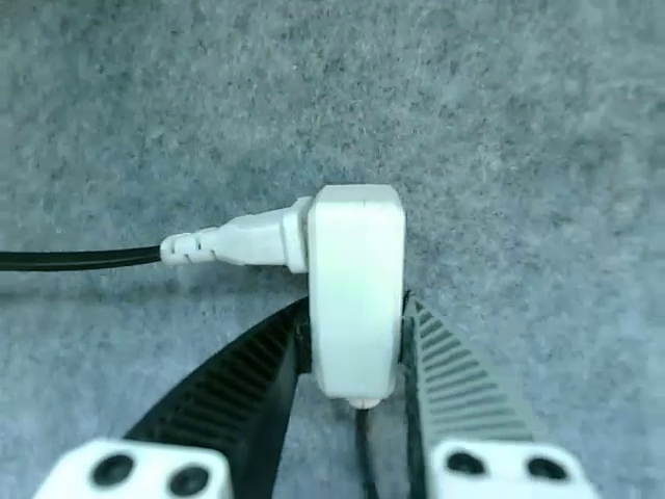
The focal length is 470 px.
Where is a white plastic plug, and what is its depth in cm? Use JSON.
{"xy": [356, 222], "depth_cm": 10.7}
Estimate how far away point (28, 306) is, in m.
0.17
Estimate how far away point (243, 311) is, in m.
0.15
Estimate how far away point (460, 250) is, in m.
0.13
